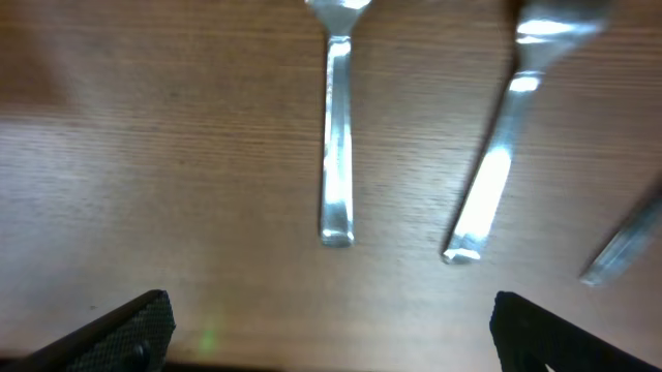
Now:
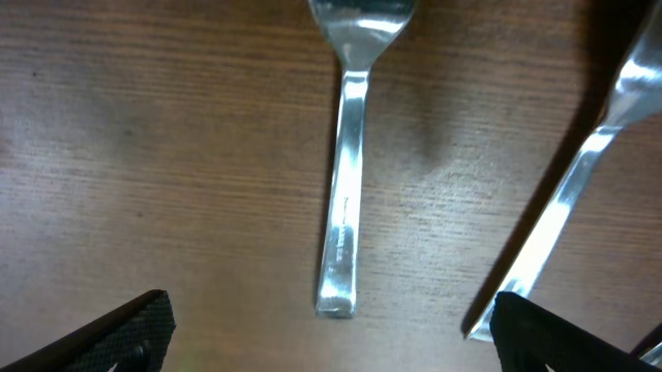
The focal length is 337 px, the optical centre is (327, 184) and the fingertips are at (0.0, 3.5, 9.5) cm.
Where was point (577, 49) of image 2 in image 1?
[501, 11]
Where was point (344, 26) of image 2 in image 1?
[327, 4]
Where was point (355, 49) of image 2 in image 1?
[336, 21]
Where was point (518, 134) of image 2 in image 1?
[466, 82]
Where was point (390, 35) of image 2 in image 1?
[361, 9]
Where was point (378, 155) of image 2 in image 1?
[361, 104]
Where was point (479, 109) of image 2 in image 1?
[434, 63]
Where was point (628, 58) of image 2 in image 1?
[526, 17]
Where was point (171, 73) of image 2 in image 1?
[205, 47]
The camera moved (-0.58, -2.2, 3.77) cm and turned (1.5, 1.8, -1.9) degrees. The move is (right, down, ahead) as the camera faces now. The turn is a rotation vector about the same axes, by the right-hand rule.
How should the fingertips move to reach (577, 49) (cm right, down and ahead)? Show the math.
Same point in image 1: (501, 11)
Lens distortion: small
With the camera's turn undone = (501, 11) rotated by (-1.5, -1.8, 1.9) degrees = (491, 30)
Parallax in x = 491 - 577 = -86 px
Pixels from centre = 491 - 327 = 164 px
Depth = (focal length × move right - pixels from centre × move ahead) / parallax = (337 × (-0.58) - 164 × 3.77) / (-86) = (-195.46 - 618.28) / (-86) = -813.74 / (-86) = 9.5 cm
Right of the camera = (x - centre x) × depth / focal length = (577 - 327) × 9.5 / 337 = 7.0 cm
Down from the camera = (y - centre y) × depth / focal length = (49 - 184) × 9.5 / 337 = -3.8 cm
From the fingertips = (right, down, depth) - fingertips = (7.0, -3.8, 9.5) - (0.0, 3.5, 9.5) = (7.0, -7.3, 0.0) cm
Is that point where the fingertips would close? no
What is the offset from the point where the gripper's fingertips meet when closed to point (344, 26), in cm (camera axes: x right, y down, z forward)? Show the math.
Same point in image 1: (327, 4)
Lens distortion: small
With the camera's turn undone = (327, 4) rotated by (-1.5, -1.8, 1.9) degrees = (322, 15)
Parallax in x = 322 - 344 = -22 px
Pixels from centre = 322 - 327 = -5 px
Depth = (focal length × move right - pixels from centre × move ahead) / parallax = (337 × (-0.58) - (-5) × 3.77) / (-22) = (-195.46 - (-18.85)) / (-22) = -176.61 / (-22) = 8.0 cm
Right of the camera = (x - centre x) × depth / focal length = (344 - 327) × 8.0 / 337 = 0.4 cm
Down from the camera = (y - centre y) × depth / focal length = (26 - 184) × 8.0 / 337 = -3.8 cm
From the fingertips = (right, down, depth) - fingertips = (0.4, -3.8, 8.0) - (0.0, 3.5, 9.5) = (0.4, -7.3, -1.5) cm
Is that point where the fingertips would close? no
